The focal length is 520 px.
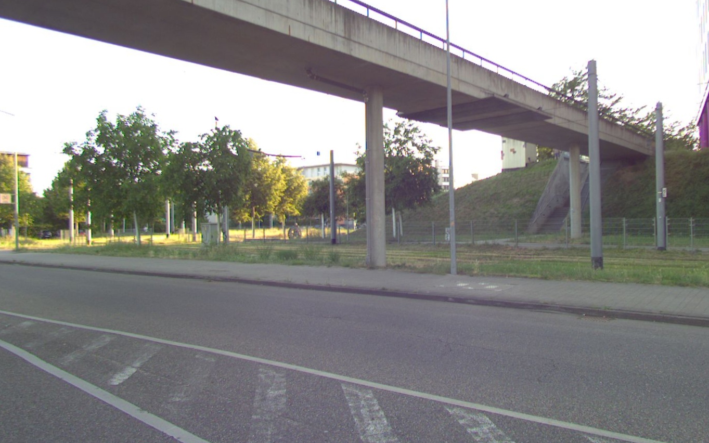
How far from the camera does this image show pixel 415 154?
123ft

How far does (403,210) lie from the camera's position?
37.7 meters

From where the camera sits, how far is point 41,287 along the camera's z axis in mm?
14169

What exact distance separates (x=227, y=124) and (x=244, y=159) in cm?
174

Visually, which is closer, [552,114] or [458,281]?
[458,281]

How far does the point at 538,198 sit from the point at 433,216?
8820 mm

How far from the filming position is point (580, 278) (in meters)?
12.3

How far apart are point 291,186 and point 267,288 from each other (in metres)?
46.0

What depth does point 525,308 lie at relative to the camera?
950 centimetres

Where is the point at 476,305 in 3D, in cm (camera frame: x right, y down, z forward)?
(243, 161, 1014)

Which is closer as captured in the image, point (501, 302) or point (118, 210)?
point (501, 302)

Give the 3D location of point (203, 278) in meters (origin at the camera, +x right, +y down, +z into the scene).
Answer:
(-4.41, 1.65, 15.65)

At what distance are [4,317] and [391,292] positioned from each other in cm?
707

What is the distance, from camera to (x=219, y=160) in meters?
23.6

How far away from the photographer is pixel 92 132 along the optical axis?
92.5 ft

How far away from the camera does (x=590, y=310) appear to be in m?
8.74

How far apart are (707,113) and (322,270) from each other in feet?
166

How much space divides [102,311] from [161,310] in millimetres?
1027

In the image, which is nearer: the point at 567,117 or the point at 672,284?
the point at 672,284

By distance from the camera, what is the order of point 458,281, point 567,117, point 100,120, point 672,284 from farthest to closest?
point 100,120 > point 567,117 > point 458,281 > point 672,284

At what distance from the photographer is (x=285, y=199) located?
5934cm

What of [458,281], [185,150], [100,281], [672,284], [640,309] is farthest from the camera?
[185,150]

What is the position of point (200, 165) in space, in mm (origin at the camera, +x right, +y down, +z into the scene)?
(-7024, -2520, 24312)
